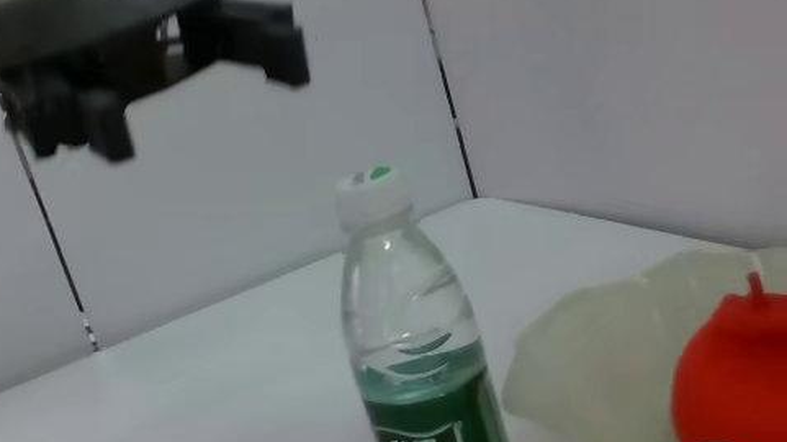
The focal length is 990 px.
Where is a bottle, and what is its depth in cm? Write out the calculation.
Position in the image: (421, 383)
Edge pixels: (357, 383), (483, 344)
Span in pixels = sqrt((483 - 357)^2 + (383 - 344)^2) = 132 px
Real span ≈ 5.8 cm
Distance from the camera = focal length * real span / span in pixels = 990 * 5.8 / 132 = 43.5 cm
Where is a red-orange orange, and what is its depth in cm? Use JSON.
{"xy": [735, 377], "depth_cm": 43.4}
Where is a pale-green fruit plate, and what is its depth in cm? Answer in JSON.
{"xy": [599, 362], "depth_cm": 52.2}
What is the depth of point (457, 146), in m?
0.982
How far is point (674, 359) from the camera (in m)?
0.523
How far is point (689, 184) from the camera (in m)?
0.722
